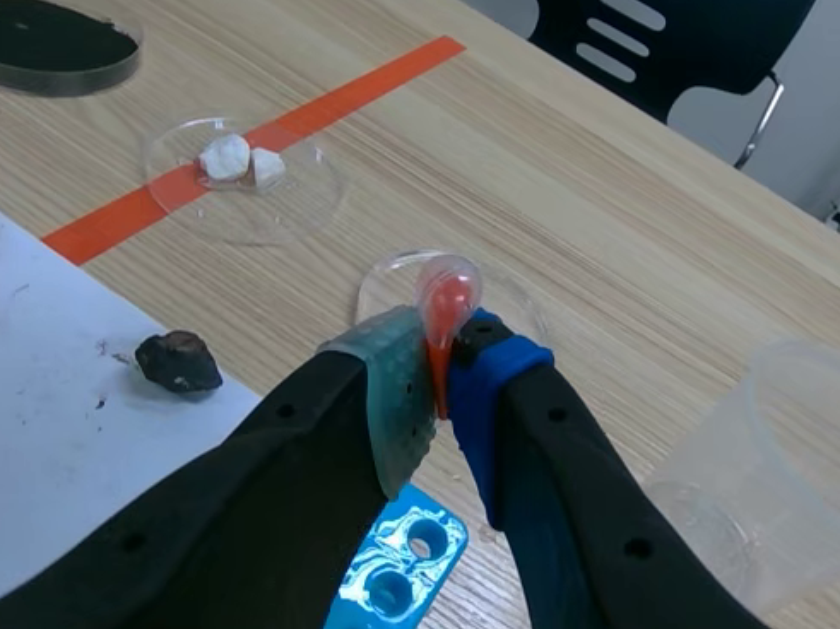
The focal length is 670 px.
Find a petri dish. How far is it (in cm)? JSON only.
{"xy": [242, 212], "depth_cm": 30.8}
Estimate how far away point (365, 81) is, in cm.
41.2
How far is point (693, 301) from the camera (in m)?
0.385
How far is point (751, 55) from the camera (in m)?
0.938
